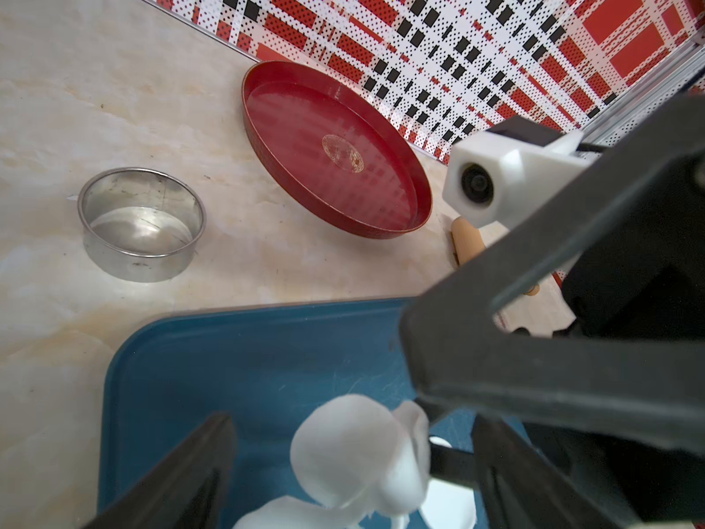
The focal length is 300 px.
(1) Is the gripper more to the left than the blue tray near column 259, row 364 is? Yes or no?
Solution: No
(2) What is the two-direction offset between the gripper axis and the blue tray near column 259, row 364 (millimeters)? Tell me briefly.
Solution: Move 65 millimeters to the left and 69 millimeters down.
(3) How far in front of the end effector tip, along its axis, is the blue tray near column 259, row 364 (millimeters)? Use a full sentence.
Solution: Moving straight along its axis, the tool tip reaches the level of the blue tray near column 259, row 364 after 95 millimeters.
